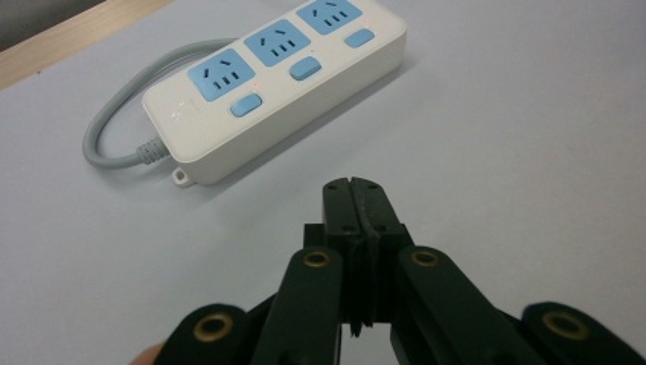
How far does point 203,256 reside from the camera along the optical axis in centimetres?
18.2

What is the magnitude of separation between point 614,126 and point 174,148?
259 millimetres

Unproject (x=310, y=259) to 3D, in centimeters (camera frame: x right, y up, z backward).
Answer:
(-0.3, -1.7, -7.4)

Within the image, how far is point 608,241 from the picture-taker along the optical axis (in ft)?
0.547

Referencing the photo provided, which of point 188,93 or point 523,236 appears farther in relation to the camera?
point 188,93

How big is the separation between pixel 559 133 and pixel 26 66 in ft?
1.457

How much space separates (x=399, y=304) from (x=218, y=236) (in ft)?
0.449

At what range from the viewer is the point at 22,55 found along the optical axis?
319 millimetres

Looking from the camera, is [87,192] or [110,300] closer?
[110,300]

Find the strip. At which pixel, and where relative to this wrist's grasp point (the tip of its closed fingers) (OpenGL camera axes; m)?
[275, 84], offset (-0.038, 0.066, -0.084)

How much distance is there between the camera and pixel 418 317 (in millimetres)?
62

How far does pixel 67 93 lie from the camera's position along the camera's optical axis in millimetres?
255

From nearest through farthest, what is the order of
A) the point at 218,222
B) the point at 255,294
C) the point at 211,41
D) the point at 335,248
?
the point at 335,248
the point at 255,294
the point at 218,222
the point at 211,41

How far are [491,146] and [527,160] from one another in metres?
0.021

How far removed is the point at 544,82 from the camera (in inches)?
8.62

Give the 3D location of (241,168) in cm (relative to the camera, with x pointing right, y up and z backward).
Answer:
(-5.1, 0.9, -20.7)

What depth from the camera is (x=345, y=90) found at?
0.212 m

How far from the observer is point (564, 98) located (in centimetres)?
21.1
